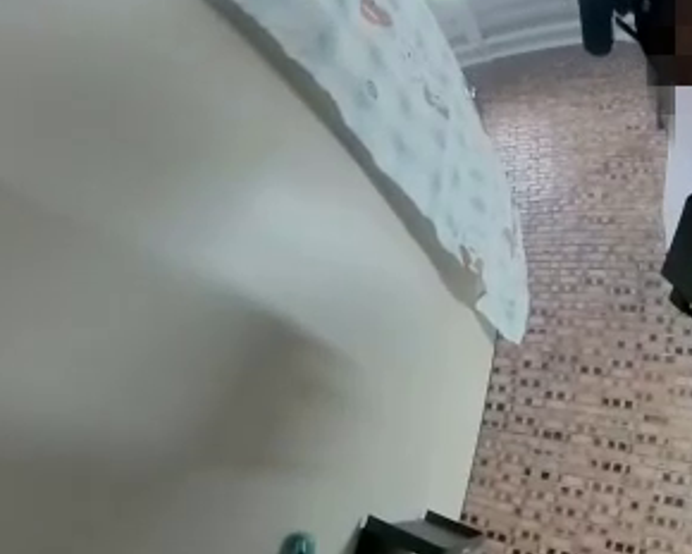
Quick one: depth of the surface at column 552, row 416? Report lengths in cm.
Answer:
Roughly 192.3 cm from the viewpoint.
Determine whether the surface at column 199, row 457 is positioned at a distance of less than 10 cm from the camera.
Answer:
No.
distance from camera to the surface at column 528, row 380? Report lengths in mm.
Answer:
It's 2118 mm away.
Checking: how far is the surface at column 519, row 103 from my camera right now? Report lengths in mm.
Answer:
Approximately 3350 mm.
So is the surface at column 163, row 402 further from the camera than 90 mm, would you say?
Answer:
Yes.
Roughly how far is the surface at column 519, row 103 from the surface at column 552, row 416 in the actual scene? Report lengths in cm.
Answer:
Roughly 288.9 cm.
